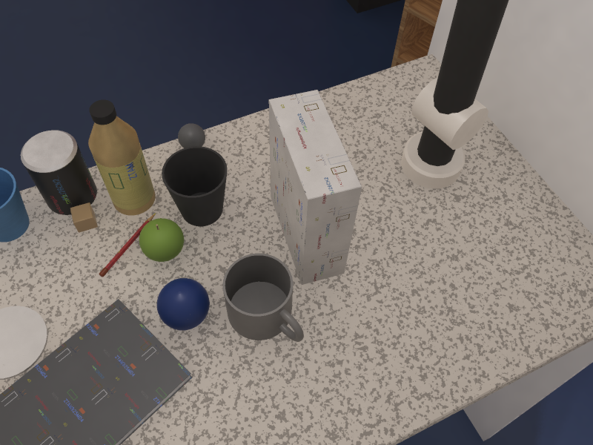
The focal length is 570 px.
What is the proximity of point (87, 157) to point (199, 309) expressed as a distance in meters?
1.382

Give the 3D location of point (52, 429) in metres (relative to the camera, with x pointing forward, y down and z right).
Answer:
(0.668, 0.241, -0.284)

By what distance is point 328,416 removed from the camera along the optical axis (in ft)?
2.296

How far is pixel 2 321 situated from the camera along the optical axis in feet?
2.462

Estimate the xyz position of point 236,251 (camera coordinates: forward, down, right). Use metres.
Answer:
(0.822, 0.041, -0.085)

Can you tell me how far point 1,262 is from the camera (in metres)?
0.802

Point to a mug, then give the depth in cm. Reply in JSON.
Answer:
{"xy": [260, 294], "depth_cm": 78.1}

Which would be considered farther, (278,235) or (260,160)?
(260,160)

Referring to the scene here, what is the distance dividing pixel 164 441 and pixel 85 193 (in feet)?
1.203

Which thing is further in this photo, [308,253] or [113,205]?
[113,205]

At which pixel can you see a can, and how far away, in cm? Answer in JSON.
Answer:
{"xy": [58, 170], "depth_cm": 76.2}

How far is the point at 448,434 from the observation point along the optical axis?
1.473 meters

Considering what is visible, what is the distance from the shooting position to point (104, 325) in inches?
29.12

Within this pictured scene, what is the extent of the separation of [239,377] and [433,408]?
0.244 metres

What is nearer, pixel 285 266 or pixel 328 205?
pixel 328 205

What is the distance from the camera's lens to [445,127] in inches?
30.86

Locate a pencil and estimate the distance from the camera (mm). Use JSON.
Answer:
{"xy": [124, 248], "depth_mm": 810}

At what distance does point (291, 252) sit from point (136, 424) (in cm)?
29.8

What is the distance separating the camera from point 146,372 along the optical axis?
70.8cm

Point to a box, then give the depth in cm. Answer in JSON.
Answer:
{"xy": [311, 185], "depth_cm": 63.2}

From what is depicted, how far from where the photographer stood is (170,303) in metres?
0.707
